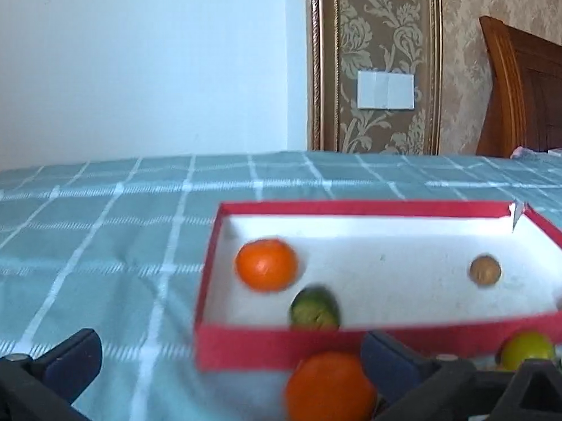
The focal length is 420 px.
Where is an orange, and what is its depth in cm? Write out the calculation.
Position in the image: (266, 265)
Edges: (235, 265), (297, 265)
Size in the image = 297 − 235 = 62 px
Physical size ≈ 4.4 cm
Depth = focal length × physical size ÷ size in the image = 420 × 4.4 ÷ 62 = 29.8 cm
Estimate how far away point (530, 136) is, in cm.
100.3
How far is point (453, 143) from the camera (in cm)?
109.3
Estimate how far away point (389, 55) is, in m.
0.88
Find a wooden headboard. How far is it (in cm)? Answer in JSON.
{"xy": [552, 96], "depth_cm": 104.3}
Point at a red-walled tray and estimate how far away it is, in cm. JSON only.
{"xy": [393, 263], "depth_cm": 32.9}
